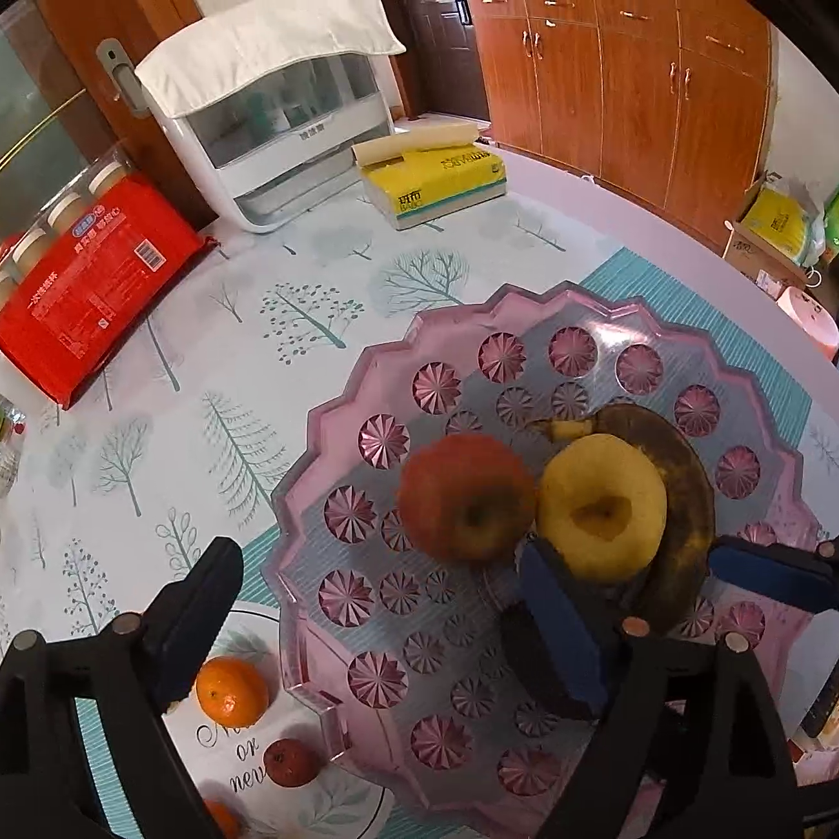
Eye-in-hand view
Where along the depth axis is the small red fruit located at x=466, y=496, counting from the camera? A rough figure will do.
Around 16 centimetres.
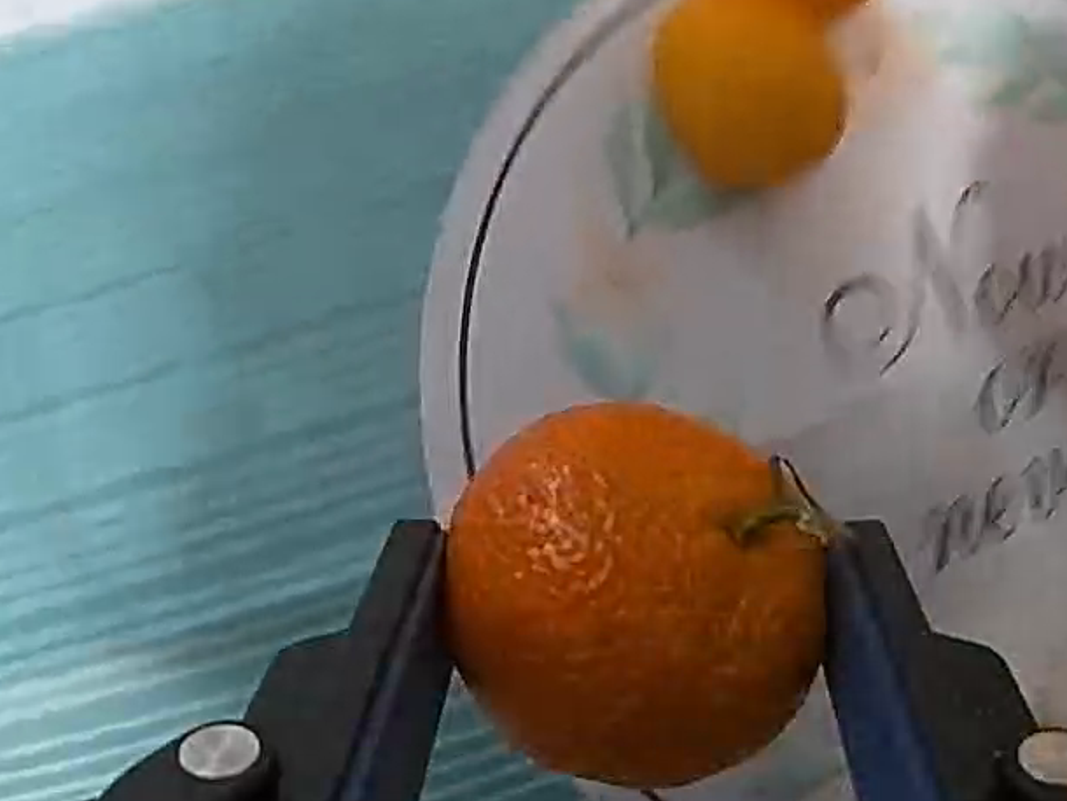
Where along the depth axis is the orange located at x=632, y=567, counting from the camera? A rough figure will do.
Around 10 centimetres.
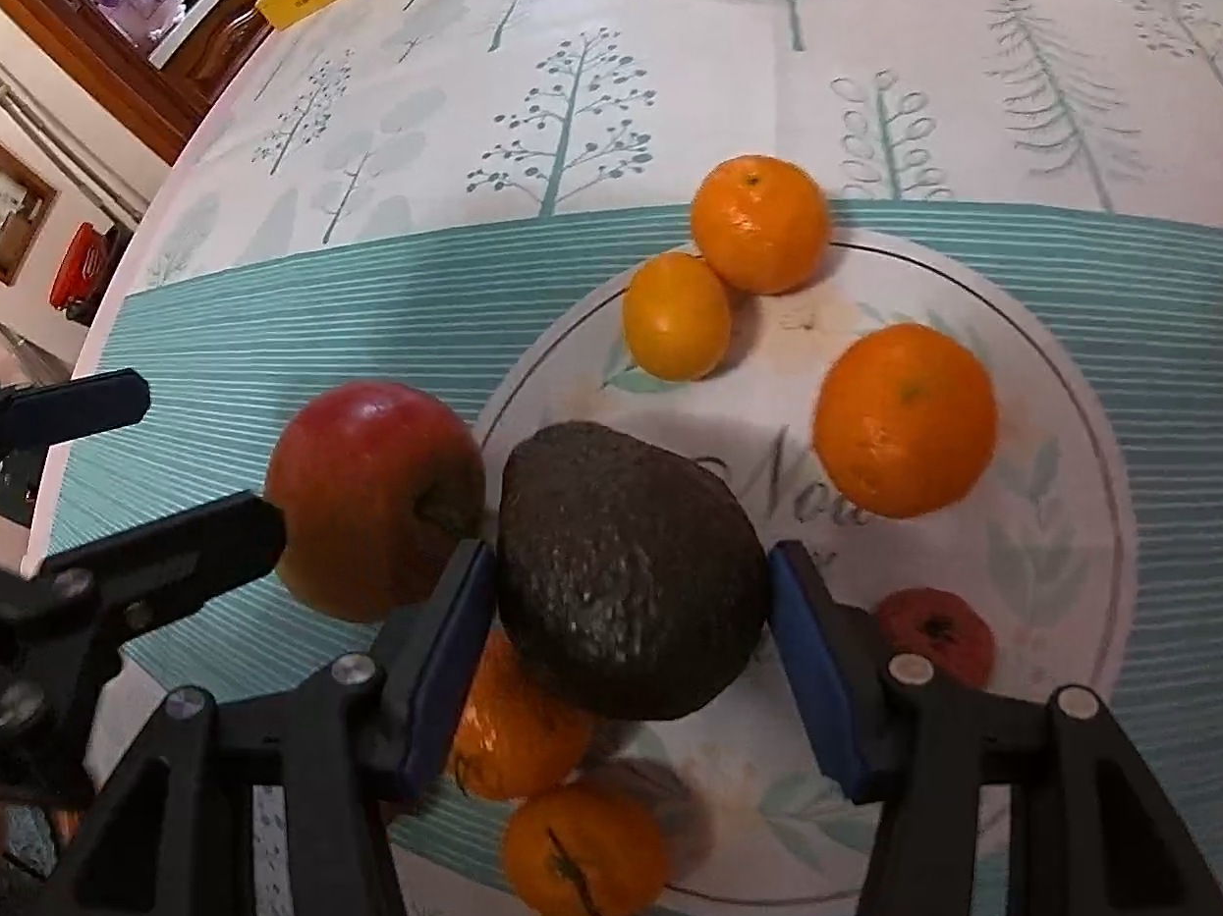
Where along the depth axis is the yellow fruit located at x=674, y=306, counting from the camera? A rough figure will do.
Around 16 centimetres.
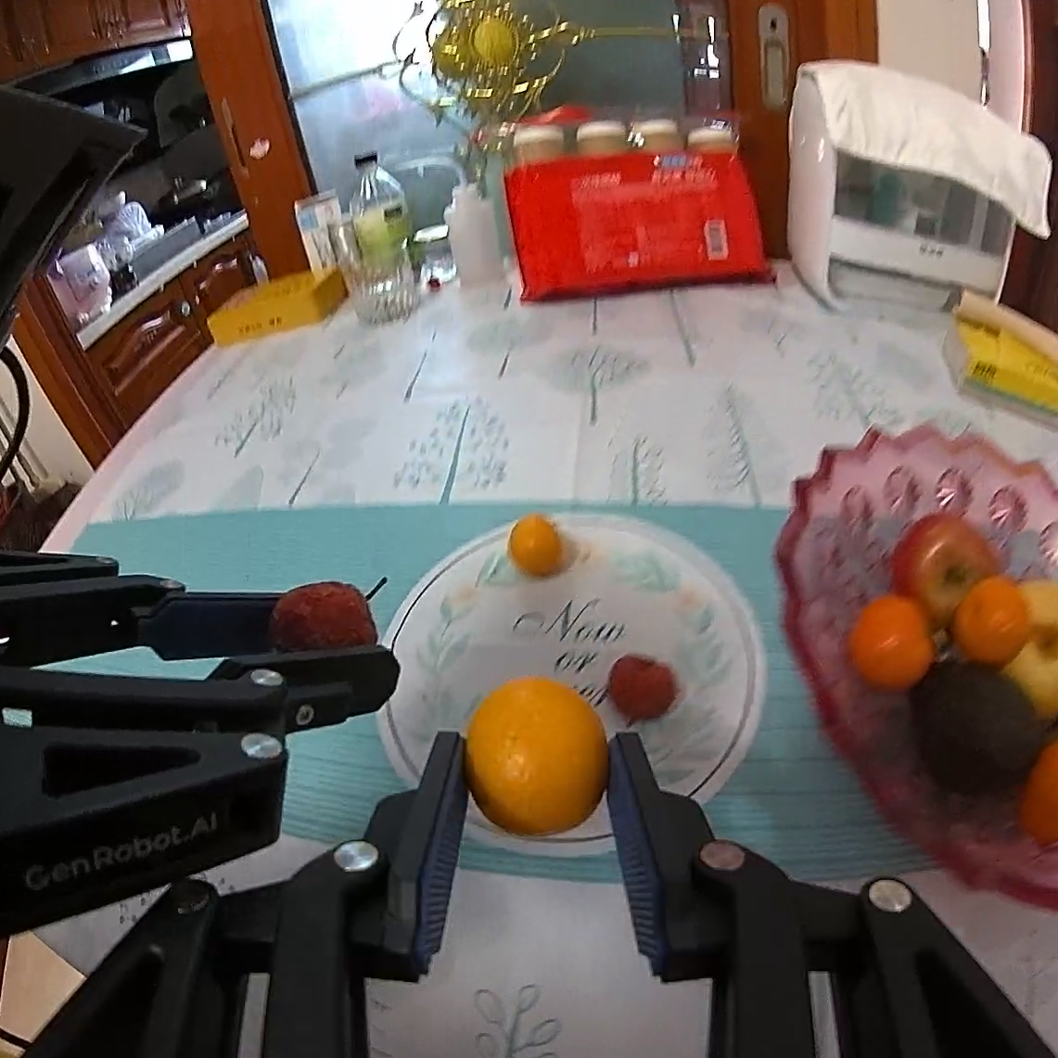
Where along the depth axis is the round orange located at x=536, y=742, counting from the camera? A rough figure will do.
Around 11 centimetres.
